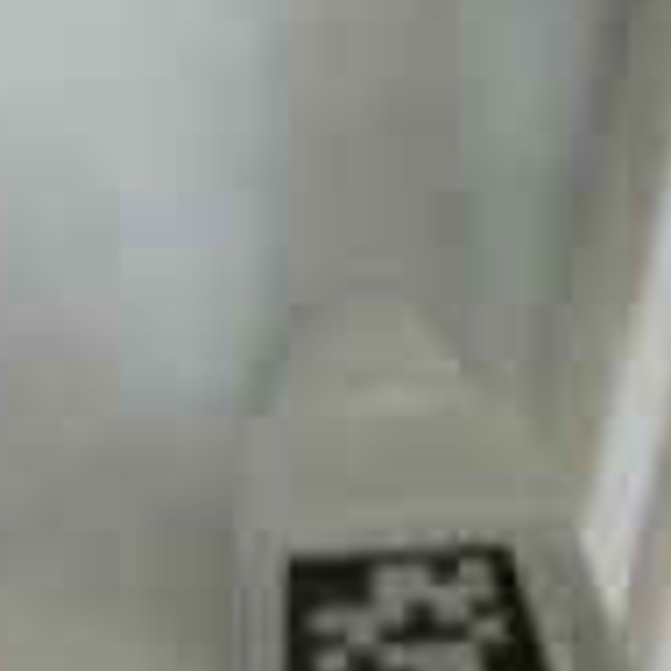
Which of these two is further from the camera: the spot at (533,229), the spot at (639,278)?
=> spot at (533,229)
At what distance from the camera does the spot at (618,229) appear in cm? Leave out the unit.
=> 13.2
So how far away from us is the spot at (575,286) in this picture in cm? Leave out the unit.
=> 14.1
